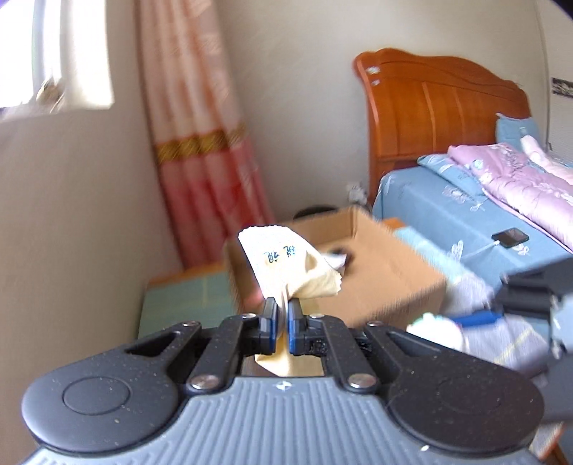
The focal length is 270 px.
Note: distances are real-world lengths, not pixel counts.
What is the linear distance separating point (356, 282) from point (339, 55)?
1.163 m

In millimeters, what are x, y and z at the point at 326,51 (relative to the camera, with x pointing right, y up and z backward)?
(201, 895, -1019)

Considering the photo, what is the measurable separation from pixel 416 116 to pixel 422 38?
56.0 cm

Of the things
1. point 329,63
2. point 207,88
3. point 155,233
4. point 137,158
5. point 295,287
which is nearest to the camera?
point 295,287

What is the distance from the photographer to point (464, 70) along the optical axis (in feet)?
3.585

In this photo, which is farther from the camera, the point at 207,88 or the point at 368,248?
the point at 207,88

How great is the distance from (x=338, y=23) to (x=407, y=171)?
818 mm

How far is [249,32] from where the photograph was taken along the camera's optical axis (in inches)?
35.79

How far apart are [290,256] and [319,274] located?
19 mm

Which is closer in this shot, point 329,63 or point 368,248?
point 368,248

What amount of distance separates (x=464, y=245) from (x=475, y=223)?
0.085 metres

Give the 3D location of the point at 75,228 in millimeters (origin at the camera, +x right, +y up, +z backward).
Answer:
(-267, 16, -268)

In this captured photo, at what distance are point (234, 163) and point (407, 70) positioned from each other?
1016 millimetres

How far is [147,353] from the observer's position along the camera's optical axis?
0.073 meters

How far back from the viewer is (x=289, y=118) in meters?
1.144

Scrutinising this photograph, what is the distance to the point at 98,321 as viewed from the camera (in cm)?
27.3

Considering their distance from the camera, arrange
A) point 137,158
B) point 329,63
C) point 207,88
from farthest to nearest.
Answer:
point 329,63 → point 207,88 → point 137,158

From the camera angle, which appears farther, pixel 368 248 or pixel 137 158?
pixel 137 158

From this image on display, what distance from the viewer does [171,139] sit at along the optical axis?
70.7cm

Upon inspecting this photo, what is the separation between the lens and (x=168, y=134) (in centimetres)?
69.8

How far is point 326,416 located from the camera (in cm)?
4.9

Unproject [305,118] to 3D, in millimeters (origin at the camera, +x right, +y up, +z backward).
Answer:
(103, 574, -1162)

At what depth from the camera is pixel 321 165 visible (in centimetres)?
129.2
